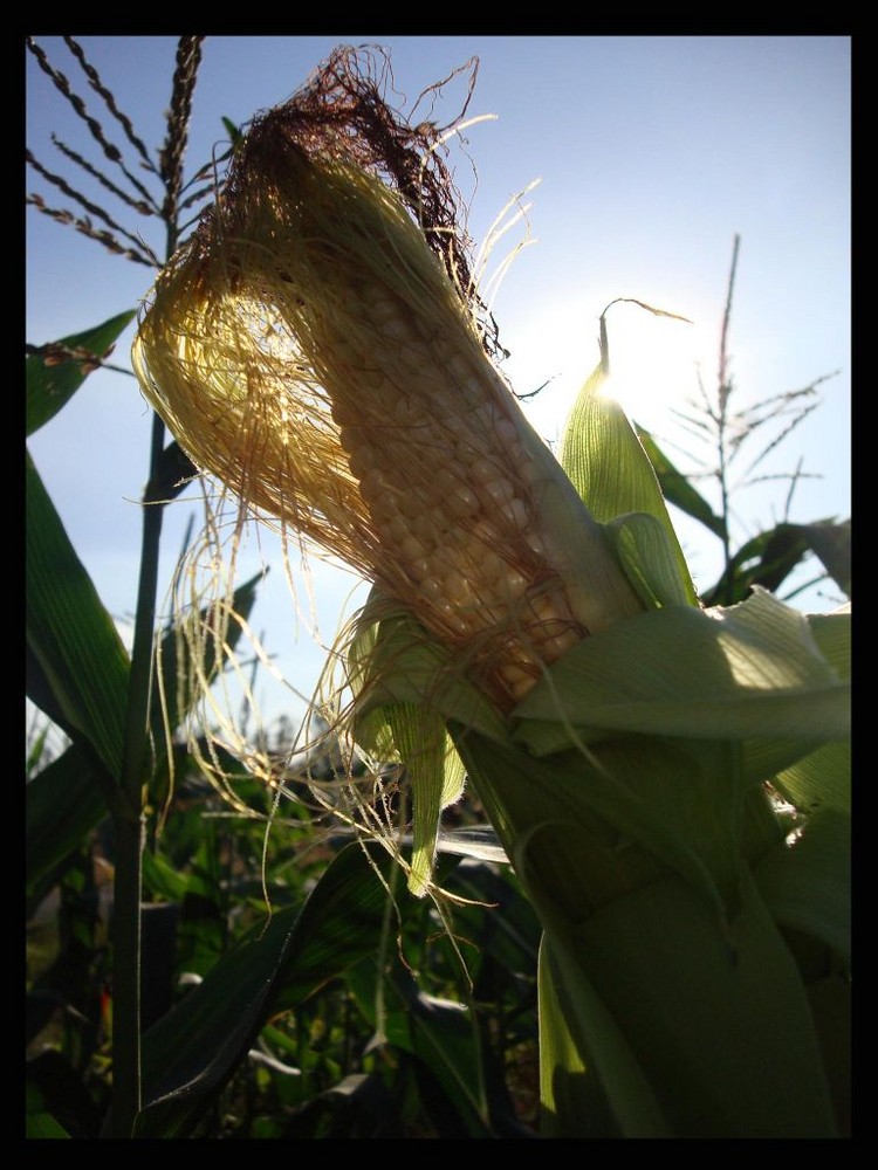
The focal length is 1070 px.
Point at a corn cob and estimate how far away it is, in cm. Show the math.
Position in the image: (372, 413)
Edge pixels: (213, 212), (564, 647)
Size in pixels = sqrt((564 - 213)^2 + (647 - 212)^2) = 559 px
Real size: about 13.0 cm
Distance from the camera = focal length * real size / size in pixels = 1070 * 13.0 / 559 = 24.9 cm
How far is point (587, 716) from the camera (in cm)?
20.4
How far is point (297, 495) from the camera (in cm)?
27.3
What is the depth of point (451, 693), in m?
0.22
